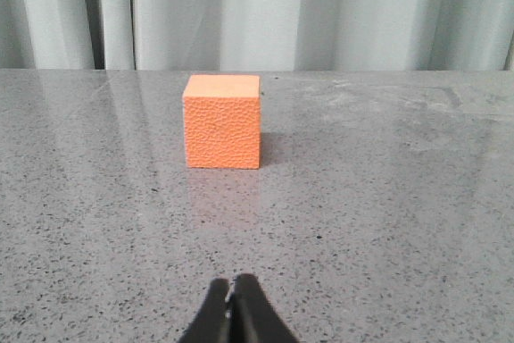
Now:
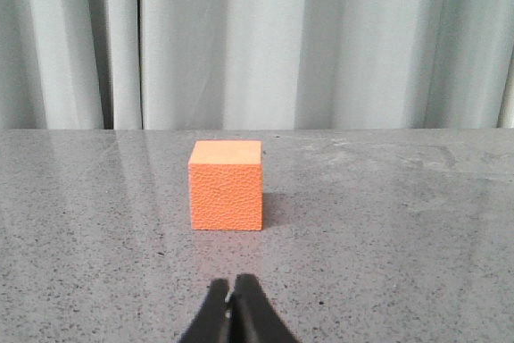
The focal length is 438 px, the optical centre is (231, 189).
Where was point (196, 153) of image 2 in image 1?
[191, 86]
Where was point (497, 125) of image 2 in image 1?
[504, 68]
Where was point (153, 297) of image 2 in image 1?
[147, 231]
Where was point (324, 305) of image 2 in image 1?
[322, 239]
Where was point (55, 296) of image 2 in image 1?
[45, 230]
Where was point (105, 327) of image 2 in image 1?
[97, 259]
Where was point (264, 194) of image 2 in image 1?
[262, 133]
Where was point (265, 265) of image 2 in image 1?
[262, 202]
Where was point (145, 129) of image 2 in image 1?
[137, 70]
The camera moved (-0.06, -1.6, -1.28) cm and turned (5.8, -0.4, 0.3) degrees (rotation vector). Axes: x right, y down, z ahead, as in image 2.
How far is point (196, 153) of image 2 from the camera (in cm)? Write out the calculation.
Same point in image 1: (191, 86)
Lens distortion: small
With the camera's turn undone = (191, 86) rotated by (-5.8, 0.4, -0.3) degrees = (194, 132)
Parallax in y = 132 - 153 = -21 px
Pixels from centre = 132 - 189 = -57 px
Depth = (focal length * move down - pixels from centre * move ahead) / parallax = (438 * (-1.6) - (-57) * (-1.28)) / (-21) = (-700.8 - 72.96) / (-21) = -773.76 / (-21) = 36.8 cm
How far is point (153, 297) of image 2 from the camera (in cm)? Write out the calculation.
Same point in image 1: (147, 231)
Lens distortion: small
With the camera's turn undone = (147, 231) rotated by (-5.8, 0.4, -0.3) degrees = (149, 277)
Parallax in y = 277 - 297 = -20 px
Pixels from centre = 277 - 189 = 88 px
Depth = (focal length * move down - pixels from centre * move ahead) / parallax = (438 * (-1.6) - 88 * (-1.28)) / (-20) = (-700.8 - (-112.64)) / (-20) = -588.16 / (-20) = 29.4 cm
